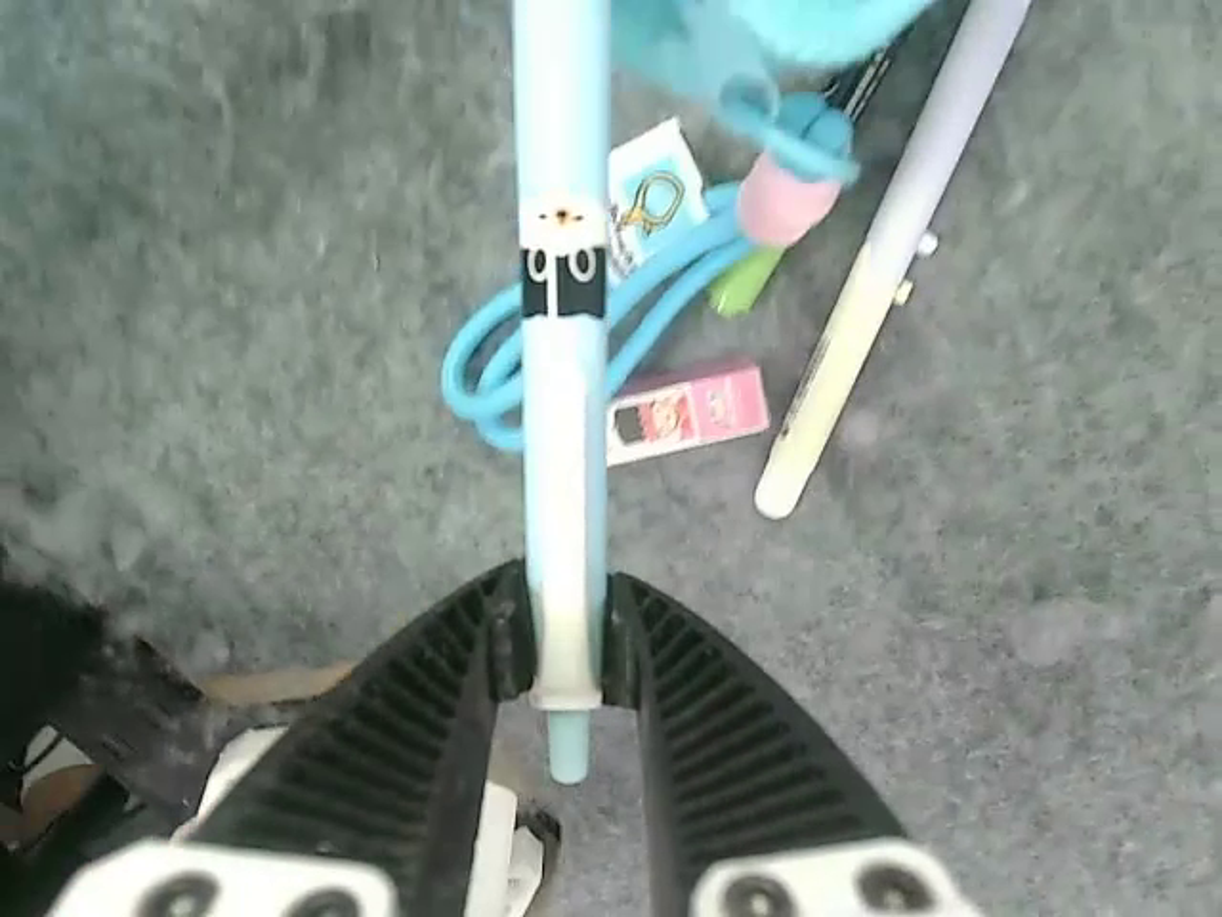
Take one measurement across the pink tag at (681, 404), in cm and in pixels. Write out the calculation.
True size ≈ 1.8 cm
Edges: (674, 374), (691, 447)
Size in the image = √((691 − 674)² + (447 − 374)²) = 75 px
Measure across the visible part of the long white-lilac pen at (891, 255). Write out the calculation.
True size ≈ 1.2 cm
Edges: (864, 243), (911, 264)
Size in the image = √((911 − 864)² + (264 − 243)²) = 51 px
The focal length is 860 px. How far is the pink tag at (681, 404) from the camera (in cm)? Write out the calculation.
Distance = focal length × true size / size in the image = 860 × 1.8 / 75 = 20.6 cm
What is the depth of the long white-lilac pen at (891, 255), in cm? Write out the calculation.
Distance = focal length × true size / size in the image = 860 × 1.2 / 51 = 20.2 cm
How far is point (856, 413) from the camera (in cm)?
22.6
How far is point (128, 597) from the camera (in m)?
0.236
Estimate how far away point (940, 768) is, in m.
0.267
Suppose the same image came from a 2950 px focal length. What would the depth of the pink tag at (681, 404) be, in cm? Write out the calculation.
Distance = focal length × true size / size in the image = 2950 × 1.8 / 75 = 70.8 cm
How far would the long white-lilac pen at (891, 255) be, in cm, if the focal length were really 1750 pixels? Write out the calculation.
Distance = focal length × true size / size in the image = 1750 × 1.2 / 51 = 41.2 cm
